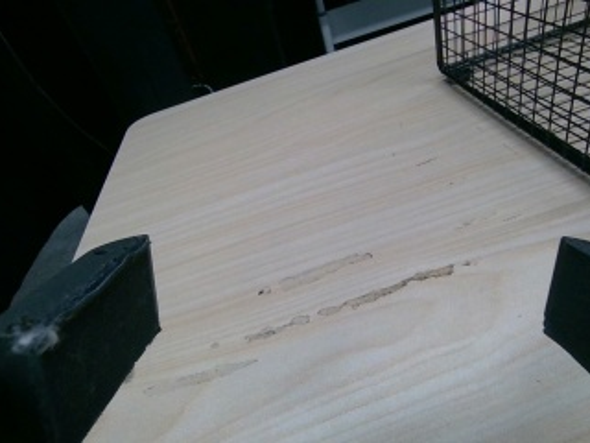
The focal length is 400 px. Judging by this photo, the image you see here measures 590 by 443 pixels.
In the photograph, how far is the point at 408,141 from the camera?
10.50 inches

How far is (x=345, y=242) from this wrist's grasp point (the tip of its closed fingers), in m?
0.096

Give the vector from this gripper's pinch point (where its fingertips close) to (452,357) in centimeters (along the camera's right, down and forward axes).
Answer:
(4.2, 4.2, 3.0)

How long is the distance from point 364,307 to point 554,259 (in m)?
0.081

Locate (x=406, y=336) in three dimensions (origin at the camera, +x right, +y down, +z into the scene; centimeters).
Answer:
(4.4, 4.6, 15.6)

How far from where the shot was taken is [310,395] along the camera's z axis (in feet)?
0.489

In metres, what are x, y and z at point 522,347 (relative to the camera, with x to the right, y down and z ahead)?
(0.081, 0.045, 0.137)

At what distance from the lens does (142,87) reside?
4.008ft

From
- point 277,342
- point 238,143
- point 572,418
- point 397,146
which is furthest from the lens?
point 238,143

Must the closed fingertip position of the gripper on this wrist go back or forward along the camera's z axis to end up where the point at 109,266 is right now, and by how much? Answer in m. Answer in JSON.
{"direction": "back", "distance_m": 0.039}

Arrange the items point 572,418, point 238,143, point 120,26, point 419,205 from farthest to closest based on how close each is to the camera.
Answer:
point 120,26 > point 238,143 > point 419,205 > point 572,418

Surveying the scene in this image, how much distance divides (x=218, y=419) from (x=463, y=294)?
10.9cm

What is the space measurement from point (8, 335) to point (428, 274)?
155 mm

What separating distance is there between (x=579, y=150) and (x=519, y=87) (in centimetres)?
6.7

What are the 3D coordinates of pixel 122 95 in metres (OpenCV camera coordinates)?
(-0.508, -0.374, 1.206)

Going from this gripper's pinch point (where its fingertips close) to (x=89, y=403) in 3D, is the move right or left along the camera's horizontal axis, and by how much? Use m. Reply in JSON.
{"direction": "left", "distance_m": 0.049}

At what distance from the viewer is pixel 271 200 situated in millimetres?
261

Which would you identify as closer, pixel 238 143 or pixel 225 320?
pixel 225 320

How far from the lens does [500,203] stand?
0.640 ft

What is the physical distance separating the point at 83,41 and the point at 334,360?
1.249m

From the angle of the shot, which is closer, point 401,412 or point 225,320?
point 401,412

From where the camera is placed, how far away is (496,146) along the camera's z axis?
9.15 inches

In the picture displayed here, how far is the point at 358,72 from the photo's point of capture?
1.276ft

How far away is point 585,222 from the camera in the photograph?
0.171 m

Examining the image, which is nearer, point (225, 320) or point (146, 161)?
point (225, 320)

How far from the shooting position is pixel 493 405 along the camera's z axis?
126mm

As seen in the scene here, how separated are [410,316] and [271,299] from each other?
66 mm
